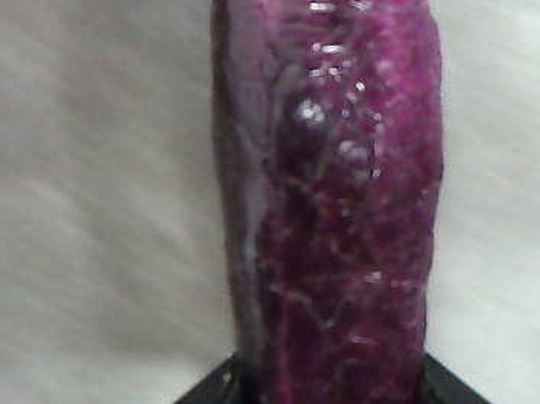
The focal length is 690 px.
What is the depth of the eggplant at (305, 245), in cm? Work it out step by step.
Physical size ≈ 3.3 cm
Endpoints: (227, 245), (432, 245)
Size in pixels = 432 - 227 = 205 px
Distance = focal length * physical size / size in pixels = 690 * 3.3 / 205 = 11.1 cm
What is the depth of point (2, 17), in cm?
14.0
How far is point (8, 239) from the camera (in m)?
0.142
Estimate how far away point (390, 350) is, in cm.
11.1
